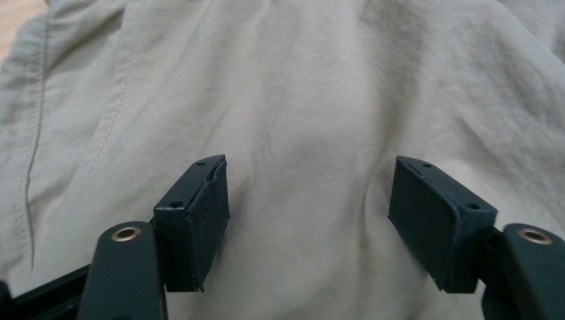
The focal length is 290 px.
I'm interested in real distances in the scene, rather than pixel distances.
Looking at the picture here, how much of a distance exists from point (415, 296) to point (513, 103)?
99 mm

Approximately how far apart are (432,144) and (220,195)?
0.291 feet

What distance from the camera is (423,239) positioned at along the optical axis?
3.25 inches

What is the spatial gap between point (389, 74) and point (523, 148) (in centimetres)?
6.4

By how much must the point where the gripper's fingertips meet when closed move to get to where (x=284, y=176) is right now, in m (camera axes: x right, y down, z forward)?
(-0.009, 0.004, 0.003)

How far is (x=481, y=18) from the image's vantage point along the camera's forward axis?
0.154 metres

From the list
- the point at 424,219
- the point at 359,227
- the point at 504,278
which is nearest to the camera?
the point at 504,278

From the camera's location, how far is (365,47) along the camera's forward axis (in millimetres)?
151

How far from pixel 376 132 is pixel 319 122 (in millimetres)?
25

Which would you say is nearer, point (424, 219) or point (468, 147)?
point (424, 219)

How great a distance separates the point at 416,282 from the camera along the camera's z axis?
0.093 meters

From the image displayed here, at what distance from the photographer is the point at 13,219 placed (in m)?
0.125

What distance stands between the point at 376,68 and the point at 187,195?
0.113m

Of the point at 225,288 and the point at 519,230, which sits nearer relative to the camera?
the point at 519,230

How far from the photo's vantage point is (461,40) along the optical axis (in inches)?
5.81

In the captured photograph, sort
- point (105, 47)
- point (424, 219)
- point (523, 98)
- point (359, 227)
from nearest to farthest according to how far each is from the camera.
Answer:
1. point (424, 219)
2. point (359, 227)
3. point (523, 98)
4. point (105, 47)

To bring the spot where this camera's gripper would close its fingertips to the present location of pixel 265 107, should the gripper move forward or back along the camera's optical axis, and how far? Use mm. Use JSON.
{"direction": "forward", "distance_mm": 21}

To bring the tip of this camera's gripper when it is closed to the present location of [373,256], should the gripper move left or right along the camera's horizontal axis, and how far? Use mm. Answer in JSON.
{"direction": "right", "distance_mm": 21}

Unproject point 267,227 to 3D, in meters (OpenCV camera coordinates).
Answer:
(-0.006, 0.024, 0.104)

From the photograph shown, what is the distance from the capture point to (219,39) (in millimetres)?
154

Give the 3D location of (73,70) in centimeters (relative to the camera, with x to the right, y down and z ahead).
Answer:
(-11.3, -4.9, 15.5)

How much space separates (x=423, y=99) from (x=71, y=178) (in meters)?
0.165

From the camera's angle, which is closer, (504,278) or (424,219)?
(504,278)

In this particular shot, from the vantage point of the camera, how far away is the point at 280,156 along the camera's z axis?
0.386 feet

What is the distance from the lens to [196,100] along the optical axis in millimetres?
133

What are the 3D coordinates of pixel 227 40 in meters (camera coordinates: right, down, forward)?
(-0.030, -0.064, 0.155)

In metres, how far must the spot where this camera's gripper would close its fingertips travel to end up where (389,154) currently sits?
0.036
